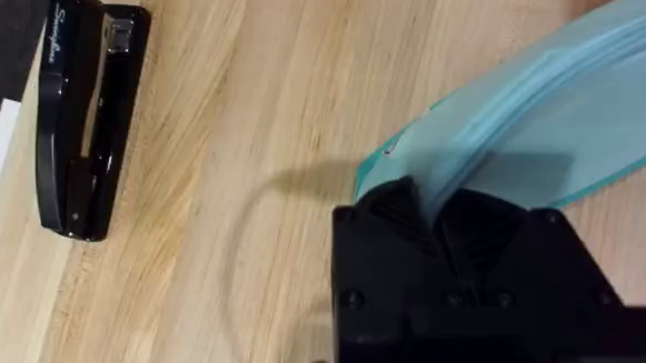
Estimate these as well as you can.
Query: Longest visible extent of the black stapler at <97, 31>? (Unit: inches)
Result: 6.4 inches
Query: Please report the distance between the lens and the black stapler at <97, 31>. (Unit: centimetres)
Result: 28.6 centimetres
